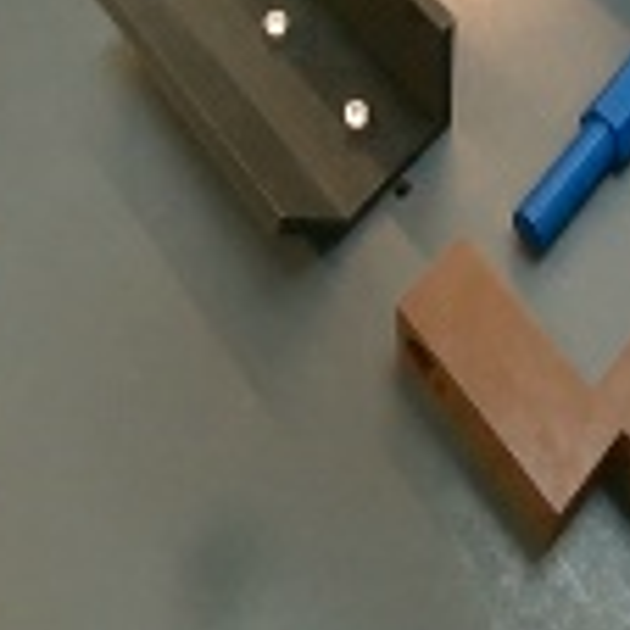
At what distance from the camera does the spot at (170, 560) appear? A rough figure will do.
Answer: 30 cm
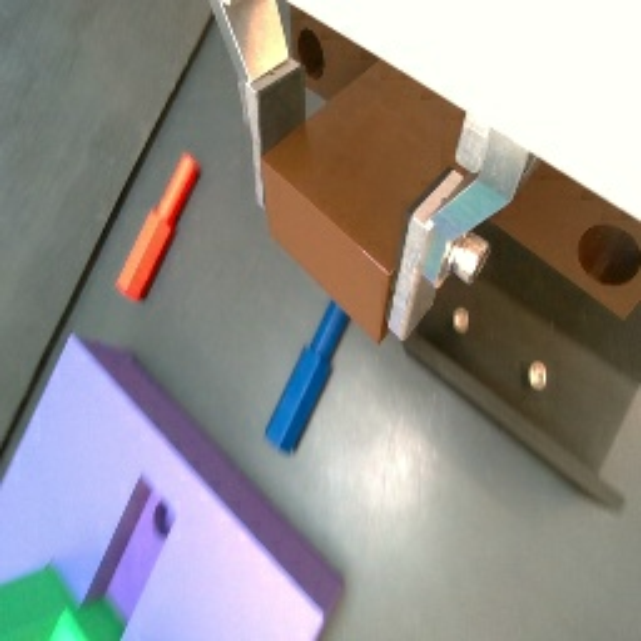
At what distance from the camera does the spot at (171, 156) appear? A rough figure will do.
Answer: 35 cm
